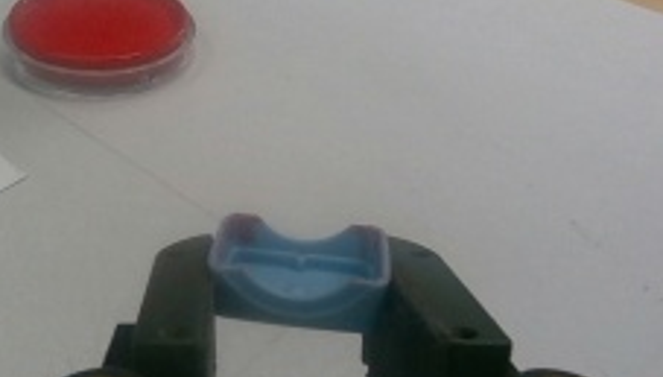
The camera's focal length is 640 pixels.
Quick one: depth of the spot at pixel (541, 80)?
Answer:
About 31 cm.
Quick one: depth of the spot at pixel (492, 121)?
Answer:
About 28 cm.
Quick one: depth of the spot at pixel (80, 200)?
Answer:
About 20 cm.
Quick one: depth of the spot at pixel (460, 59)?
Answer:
About 31 cm.
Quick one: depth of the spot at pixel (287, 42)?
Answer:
About 30 cm.
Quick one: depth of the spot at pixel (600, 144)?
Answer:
About 28 cm.
